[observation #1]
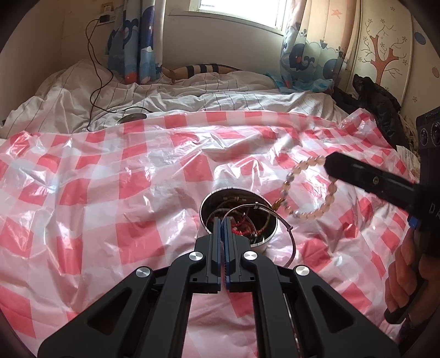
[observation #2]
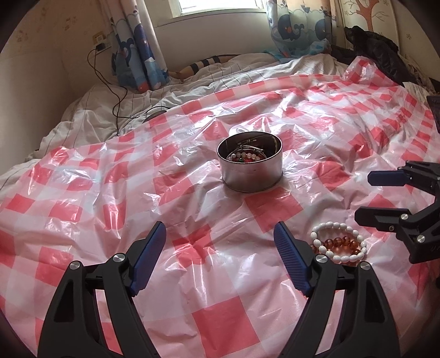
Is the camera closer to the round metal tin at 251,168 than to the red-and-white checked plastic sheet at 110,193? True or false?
true
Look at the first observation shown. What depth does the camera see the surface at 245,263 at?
75 mm
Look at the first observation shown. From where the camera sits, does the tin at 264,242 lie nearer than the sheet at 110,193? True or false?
true
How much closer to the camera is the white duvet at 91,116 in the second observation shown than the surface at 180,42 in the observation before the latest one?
204 mm
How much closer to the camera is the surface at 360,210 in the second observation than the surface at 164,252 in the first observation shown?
81 mm
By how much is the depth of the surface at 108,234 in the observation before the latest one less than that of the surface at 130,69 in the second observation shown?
443 mm
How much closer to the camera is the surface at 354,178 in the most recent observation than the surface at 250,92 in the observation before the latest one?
483 mm
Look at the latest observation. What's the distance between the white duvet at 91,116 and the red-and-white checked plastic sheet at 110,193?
443 mm
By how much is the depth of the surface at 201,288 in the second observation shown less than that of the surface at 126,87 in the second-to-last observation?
378 mm
